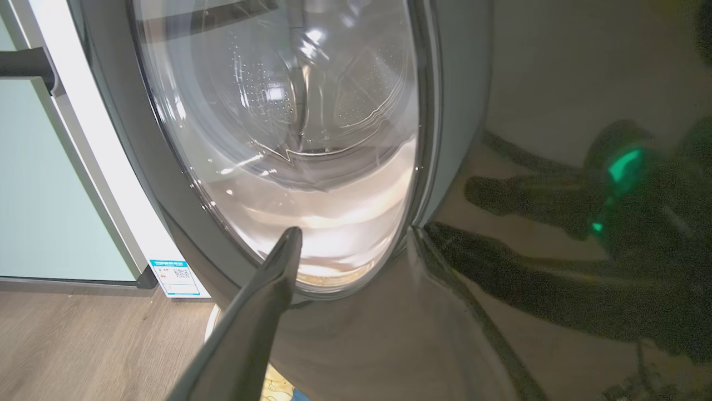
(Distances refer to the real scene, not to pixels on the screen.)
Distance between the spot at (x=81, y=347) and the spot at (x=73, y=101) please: 0.487 meters
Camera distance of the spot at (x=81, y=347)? 0.497 meters
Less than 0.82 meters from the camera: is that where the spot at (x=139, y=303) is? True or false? True
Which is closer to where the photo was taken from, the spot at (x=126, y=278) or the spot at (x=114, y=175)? The spot at (x=114, y=175)
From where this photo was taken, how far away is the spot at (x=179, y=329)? 0.540 meters
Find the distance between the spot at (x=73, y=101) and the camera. 0.314 meters
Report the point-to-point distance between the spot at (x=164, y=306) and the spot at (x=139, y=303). 0.062 meters
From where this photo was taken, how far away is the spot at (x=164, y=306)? 0.578 meters
